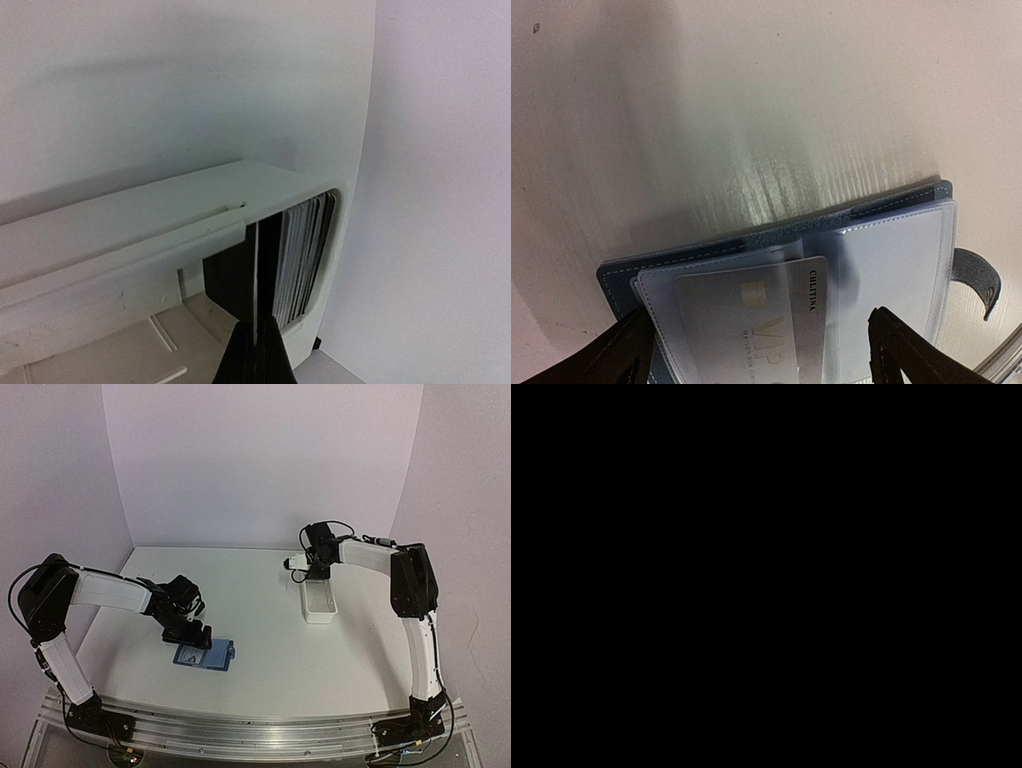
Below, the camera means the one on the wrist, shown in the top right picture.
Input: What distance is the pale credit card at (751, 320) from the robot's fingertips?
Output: I'd put it at 0.5 cm.
